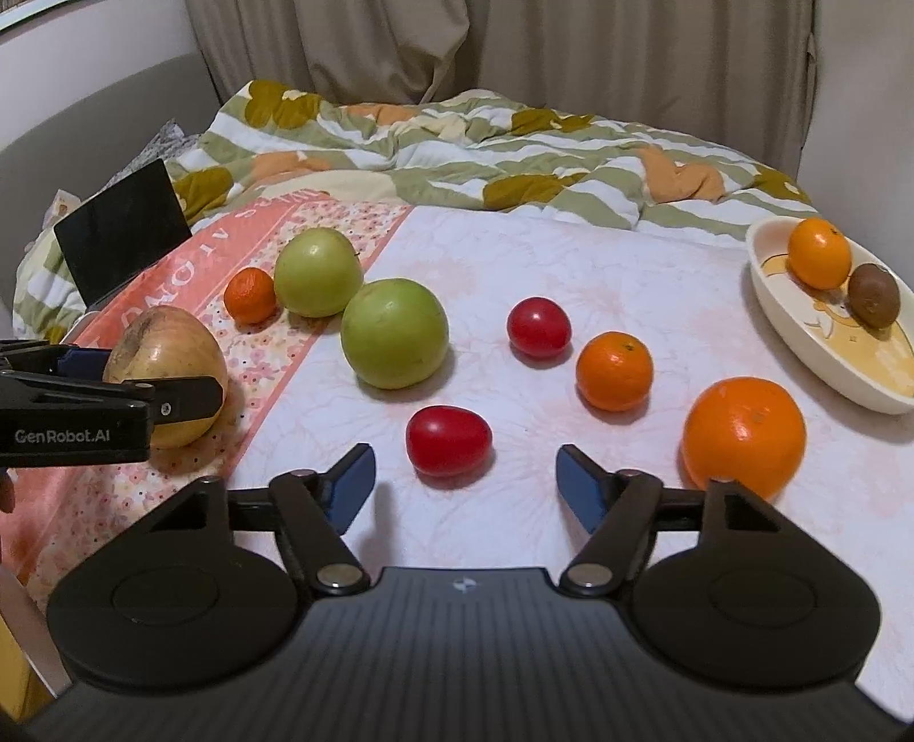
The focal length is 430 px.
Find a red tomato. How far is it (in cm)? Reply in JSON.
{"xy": [449, 441], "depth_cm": 16.3}
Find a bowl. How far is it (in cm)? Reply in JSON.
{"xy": [823, 365], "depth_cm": 17.2}
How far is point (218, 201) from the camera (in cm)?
81.2
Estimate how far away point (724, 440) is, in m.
0.141
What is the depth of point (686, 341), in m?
0.222
